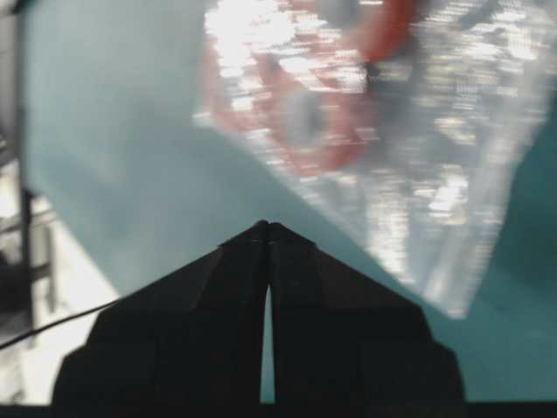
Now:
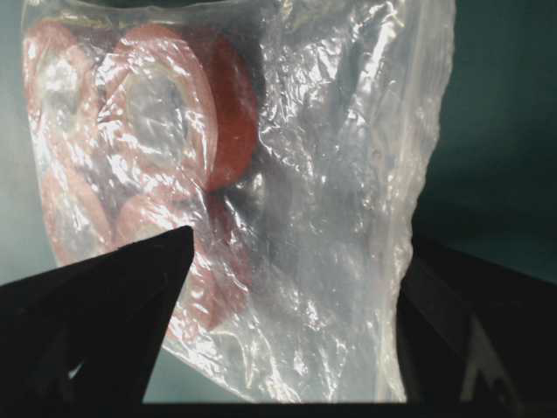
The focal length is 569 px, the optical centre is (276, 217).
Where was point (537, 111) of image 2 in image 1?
out of view
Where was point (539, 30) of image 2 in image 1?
out of view
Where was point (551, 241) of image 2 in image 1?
out of view
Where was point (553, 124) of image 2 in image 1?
out of view
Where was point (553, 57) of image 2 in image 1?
out of view
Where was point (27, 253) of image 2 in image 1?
[151, 104]
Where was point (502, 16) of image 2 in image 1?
out of view
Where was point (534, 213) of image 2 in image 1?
out of view
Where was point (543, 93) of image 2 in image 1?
out of view
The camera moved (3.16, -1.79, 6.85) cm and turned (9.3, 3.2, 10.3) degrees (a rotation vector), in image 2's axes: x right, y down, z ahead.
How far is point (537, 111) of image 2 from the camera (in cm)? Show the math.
In image 1: out of view, so can't triangulate
Estimated depth ≈ 12.5 cm
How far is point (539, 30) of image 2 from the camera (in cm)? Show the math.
In image 1: out of view, so can't triangulate
Estimated depth ≈ 12.1 cm
